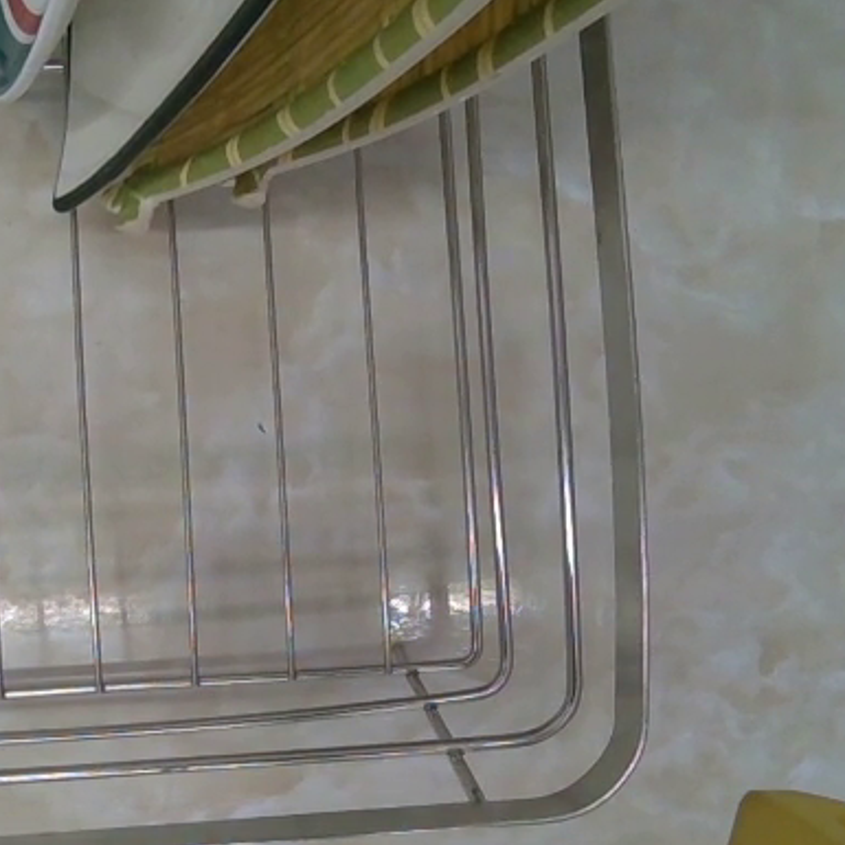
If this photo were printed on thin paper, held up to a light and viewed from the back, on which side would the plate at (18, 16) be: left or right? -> right
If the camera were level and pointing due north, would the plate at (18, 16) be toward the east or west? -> west
